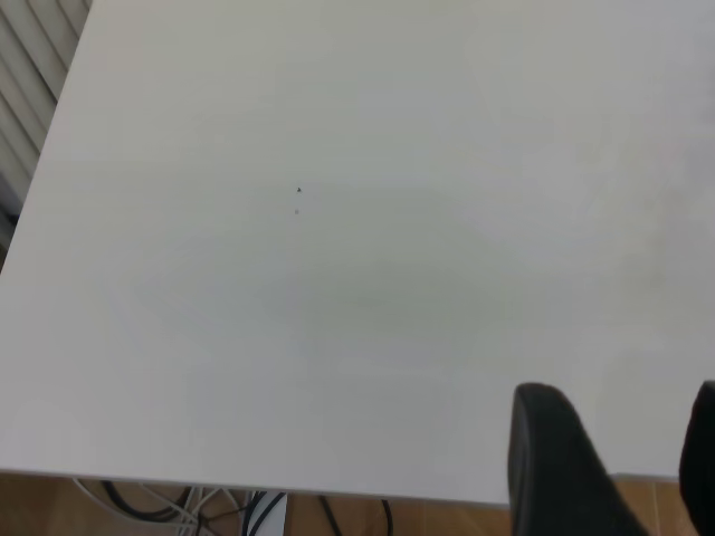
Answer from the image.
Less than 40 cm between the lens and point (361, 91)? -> no
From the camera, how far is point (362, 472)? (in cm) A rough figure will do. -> approx. 47 cm
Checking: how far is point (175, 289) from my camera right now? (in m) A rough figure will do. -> approx. 0.53 m
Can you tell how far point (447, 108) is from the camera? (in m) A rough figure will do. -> approx. 0.60 m
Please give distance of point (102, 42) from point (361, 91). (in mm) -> approx. 247 mm
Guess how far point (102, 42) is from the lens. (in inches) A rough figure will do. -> approx. 25 in
